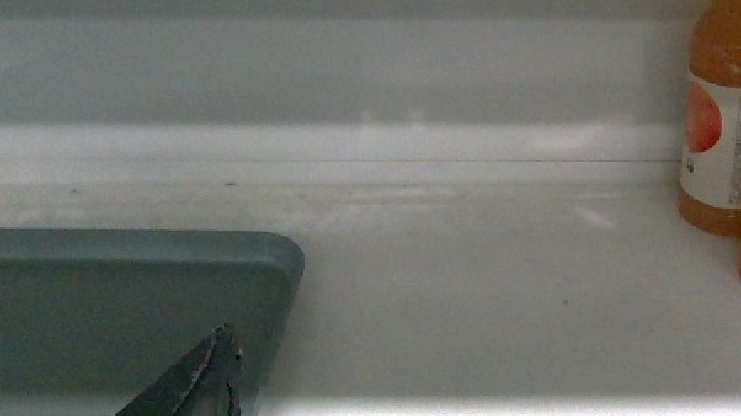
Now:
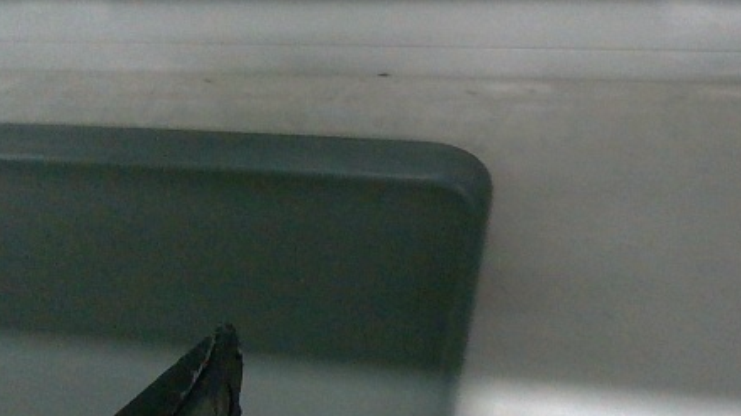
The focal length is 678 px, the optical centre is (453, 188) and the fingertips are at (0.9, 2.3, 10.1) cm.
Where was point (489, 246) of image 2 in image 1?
[299, 308]
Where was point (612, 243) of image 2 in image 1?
[394, 301]
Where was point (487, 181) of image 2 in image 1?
[301, 260]
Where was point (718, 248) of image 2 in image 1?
[472, 301]
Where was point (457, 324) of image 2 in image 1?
[267, 361]
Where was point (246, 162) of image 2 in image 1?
[105, 253]
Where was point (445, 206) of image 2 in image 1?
[268, 279]
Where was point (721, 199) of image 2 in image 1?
[480, 267]
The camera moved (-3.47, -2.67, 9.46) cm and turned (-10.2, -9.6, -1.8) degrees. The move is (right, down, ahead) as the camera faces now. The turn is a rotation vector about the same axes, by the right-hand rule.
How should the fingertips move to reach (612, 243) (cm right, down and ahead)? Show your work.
In image 1: (394, 301)
Lens distortion: small
With the camera's turn undone = (394, 301) rotated by (10.2, 9.6, 1.8) degrees = (507, 179)
Disparity in x = 507 − 612 = -105 px
Pixels from centre = 507 − 453 = 54 px
Depth = (focal length × move right − pixels from centre × move ahead) ÷ disparity = (678 × (-3.47) − 54 × 9.46) ÷ (-105) = (-2352.66 − 510.84) ÷ (-105) = -2863.5 ÷ (-105) = 27.3 cm
Right of the camera = (x − centre x) × depth ÷ focal length = (612 − 453) × 27.3 ÷ 678 = 6.4 cm
Down from the camera = (y − centre y) × depth ÷ focal length = (243 − 188) × 27.3 ÷ 678 = 2.2 cm
Offset = (right, down, depth) − fingertips = (6.4, 2.2, 27.3) − (0.9, 2.3, 10.1) = (5.5, -0.1, 17.2) cm
Would the fingertips close on that exact spot? no
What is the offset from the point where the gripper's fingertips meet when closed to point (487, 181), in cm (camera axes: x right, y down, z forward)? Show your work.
In image 1: (301, 260)
Lens distortion: small
With the camera's turn undone = (301, 260) rotated by (10.2, 9.6, 1.8) degrees = (417, 135)
Disparity in x = 417 − 487 = -70 px
Pixels from centre = 417 − 453 = -36 px
Depth = (focal length × move right − pixels from centre × move ahead) ÷ disparity = (678 × (-3.47) − (-36) × 9.46) ÷ (-70) = (-2352.66 − (-340.56)) ÷ (-70) = -2012.1 ÷ (-70) = 28.7 cm
Right of the camera = (x − centre x) × depth ÷ focal length = (487 − 453) × 28.7 ÷ 678 = 1.4 cm
Down from the camera = (y − centre y) × depth ÷ focal length = (181 − 188) × 28.7 ÷ 678 = -0.3 cm
Offset = (right, down, depth) − fingertips = (1.4, -0.3, 28.7) − (0.9, 2.3, 10.1) = (0.5, -2.6, 18.6) cm
Would the fingertips close on that exact spot? no
